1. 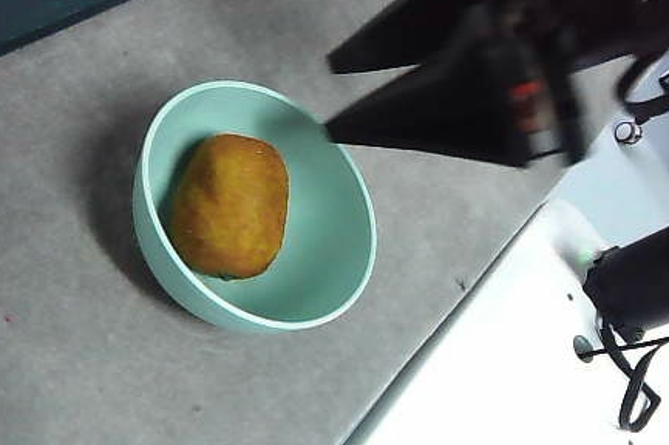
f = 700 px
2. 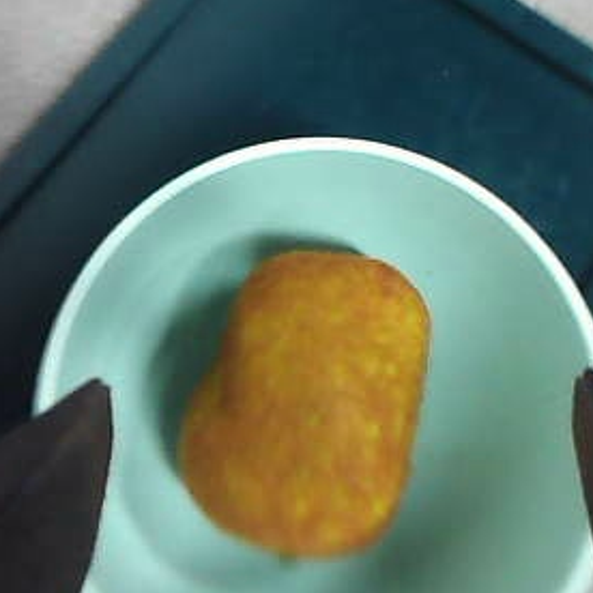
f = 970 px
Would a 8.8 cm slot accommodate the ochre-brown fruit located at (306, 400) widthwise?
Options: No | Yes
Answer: Yes
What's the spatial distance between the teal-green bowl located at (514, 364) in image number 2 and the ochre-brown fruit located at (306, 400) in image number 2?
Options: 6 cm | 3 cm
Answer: 6 cm
